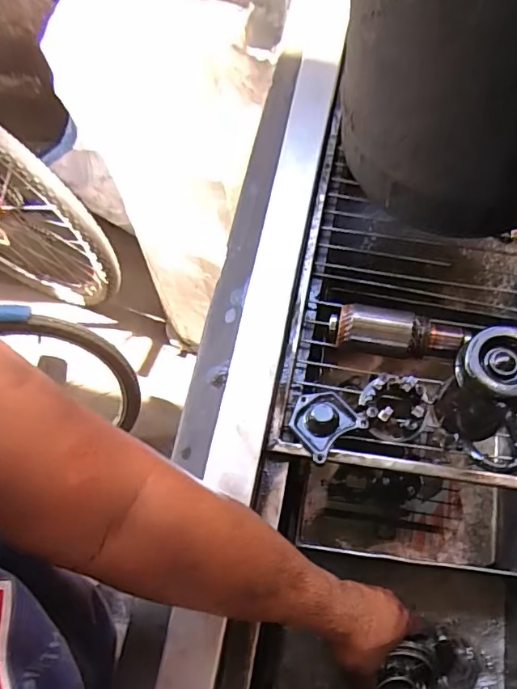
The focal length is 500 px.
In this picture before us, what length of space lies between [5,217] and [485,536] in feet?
4.344

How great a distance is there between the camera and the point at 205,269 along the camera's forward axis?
45.96 inches

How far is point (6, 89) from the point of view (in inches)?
68.18

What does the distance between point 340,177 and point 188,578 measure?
0.506 meters

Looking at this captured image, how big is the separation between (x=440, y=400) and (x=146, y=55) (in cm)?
89.7

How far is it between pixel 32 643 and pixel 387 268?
1.605 feet

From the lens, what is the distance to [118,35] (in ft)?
3.417

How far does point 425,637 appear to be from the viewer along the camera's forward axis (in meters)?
0.497

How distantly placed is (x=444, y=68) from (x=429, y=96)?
1.20 inches

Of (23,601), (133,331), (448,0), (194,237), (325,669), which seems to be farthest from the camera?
(133,331)

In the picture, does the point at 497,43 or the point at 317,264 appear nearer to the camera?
the point at 497,43

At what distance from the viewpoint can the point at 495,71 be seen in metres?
0.405

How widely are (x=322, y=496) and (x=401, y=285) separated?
0.290 meters

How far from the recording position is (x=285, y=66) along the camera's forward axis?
0.685m

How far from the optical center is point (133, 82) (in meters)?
1.059

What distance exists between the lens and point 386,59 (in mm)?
479

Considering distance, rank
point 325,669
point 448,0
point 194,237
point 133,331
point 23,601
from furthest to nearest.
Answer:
point 133,331 > point 194,237 > point 325,669 > point 448,0 > point 23,601

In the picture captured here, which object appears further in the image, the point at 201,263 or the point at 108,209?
the point at 108,209

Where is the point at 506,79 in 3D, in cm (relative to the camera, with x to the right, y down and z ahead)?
(20.1, -20.4, 41.0)

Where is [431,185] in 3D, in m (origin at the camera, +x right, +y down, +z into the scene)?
(0.185, -0.158, 0.528)

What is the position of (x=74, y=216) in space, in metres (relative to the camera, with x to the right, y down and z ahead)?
(-0.373, -0.250, 1.181)

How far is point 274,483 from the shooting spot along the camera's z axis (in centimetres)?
48.3
